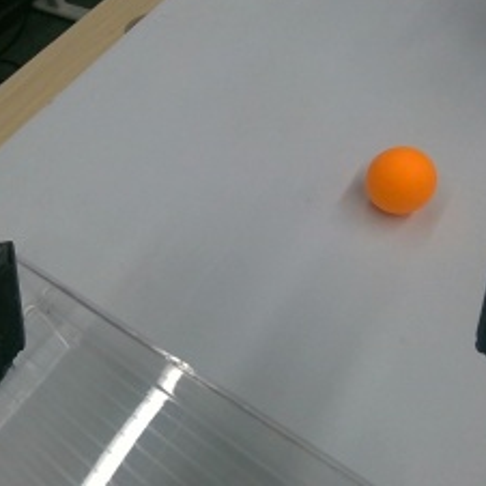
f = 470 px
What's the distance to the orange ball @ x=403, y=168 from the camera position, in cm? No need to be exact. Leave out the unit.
27
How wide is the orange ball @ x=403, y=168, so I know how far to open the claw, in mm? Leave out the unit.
38
